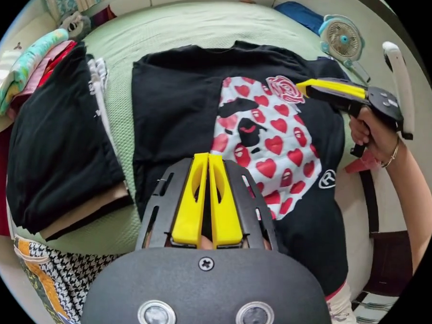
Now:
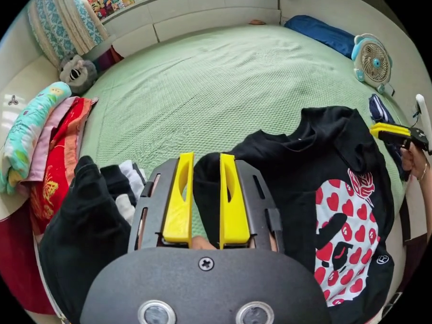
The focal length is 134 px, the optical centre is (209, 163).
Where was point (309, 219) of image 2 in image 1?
[213, 90]
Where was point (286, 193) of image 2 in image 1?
[196, 74]
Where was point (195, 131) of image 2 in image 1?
[149, 49]
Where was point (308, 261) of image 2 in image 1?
[208, 121]
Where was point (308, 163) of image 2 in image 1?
[221, 63]
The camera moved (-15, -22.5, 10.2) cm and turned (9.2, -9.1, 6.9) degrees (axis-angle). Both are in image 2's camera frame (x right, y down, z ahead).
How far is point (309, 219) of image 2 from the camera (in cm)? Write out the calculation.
Match in image 1: (213, 90)
Lens distortion: too large to triangulate
Estimated depth: about 19.8 cm
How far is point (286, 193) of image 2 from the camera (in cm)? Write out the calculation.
Match in image 1: (196, 74)
Lens distortion: too large to triangulate
Estimated depth: about 22.4 cm
